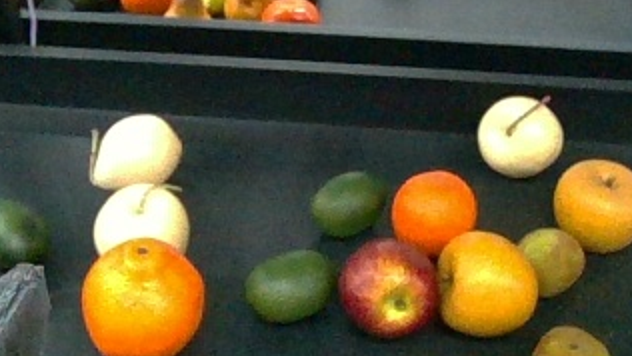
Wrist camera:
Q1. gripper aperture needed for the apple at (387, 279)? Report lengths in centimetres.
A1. about 8 cm

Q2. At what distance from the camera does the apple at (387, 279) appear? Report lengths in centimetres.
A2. about 64 cm

